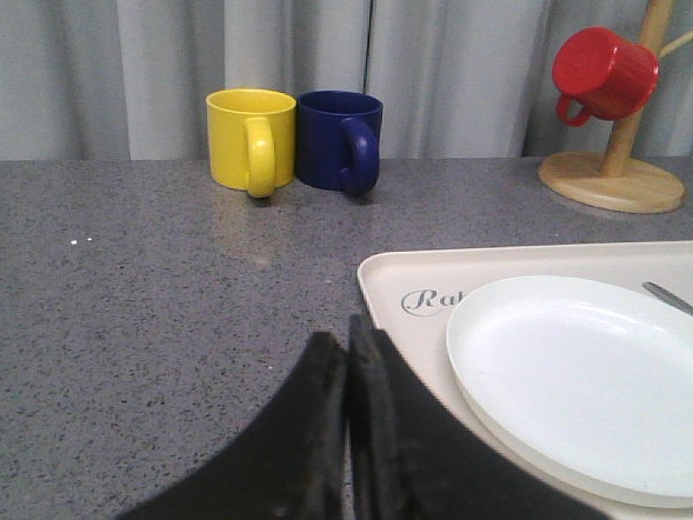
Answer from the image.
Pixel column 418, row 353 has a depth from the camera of 14.7 inches.
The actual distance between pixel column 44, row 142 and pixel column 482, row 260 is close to 18.6 inches.
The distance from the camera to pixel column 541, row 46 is 25.2 inches.
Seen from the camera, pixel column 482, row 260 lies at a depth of 18.7 inches.
